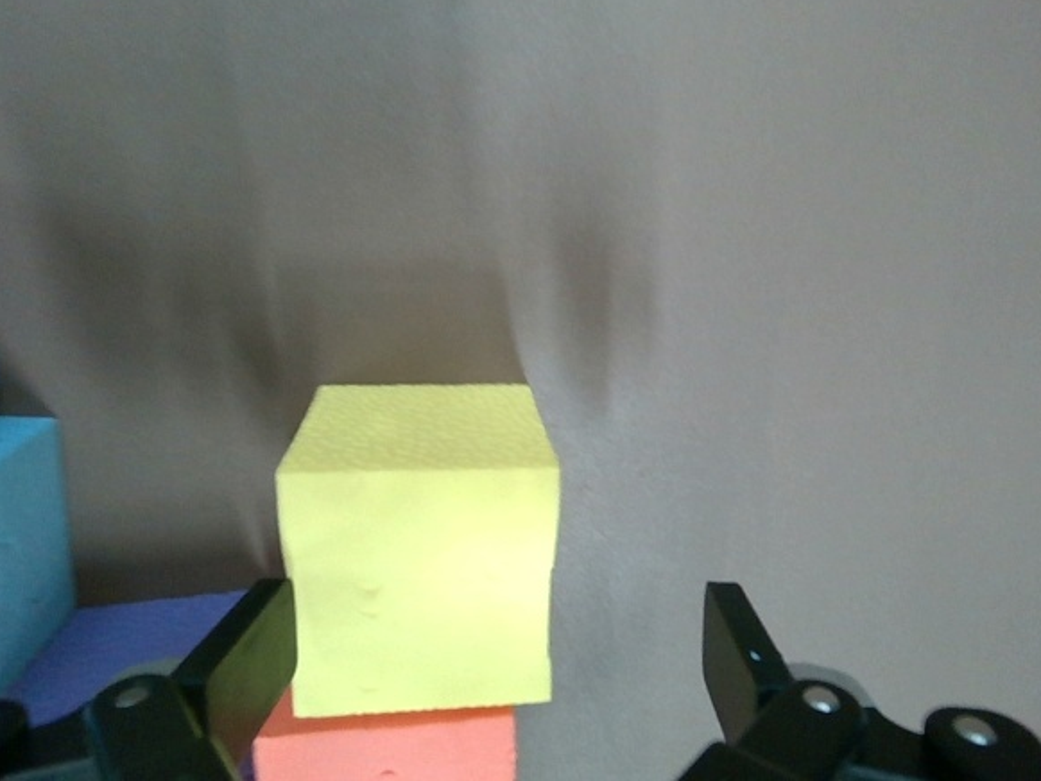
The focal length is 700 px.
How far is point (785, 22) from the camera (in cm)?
18.8
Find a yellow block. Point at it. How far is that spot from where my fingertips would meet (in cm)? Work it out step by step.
Where the fingertips would meet: pixel (499, 621), depth ~ 16.4 cm
Yellow block: pixel (418, 545), depth ~ 14.7 cm
Ahead = object depth - fingertip depth = 14.7 - 16.4 = -1.7 cm
Right of the fingertips ~ -1.6 cm
Down from the fingertips ~ -2.3 cm
Total distance = sqrt(ahead**2 + right**2 + down**2) = sqrt((-1.7)**2 + (-1.6)**2 + (-2.3)**2) = 3.3 cm
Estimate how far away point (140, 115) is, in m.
0.17
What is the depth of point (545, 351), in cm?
20.4
